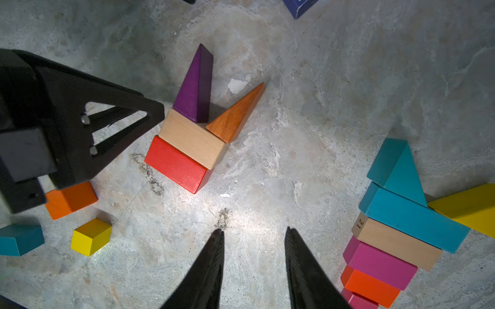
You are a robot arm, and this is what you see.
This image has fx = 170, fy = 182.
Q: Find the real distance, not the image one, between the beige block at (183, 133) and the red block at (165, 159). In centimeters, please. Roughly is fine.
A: 3
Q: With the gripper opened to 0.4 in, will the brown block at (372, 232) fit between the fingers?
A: nope
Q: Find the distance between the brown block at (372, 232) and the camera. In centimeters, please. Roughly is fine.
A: 17
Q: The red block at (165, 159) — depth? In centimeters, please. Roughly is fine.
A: 17
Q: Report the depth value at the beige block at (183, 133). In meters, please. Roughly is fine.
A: 0.16
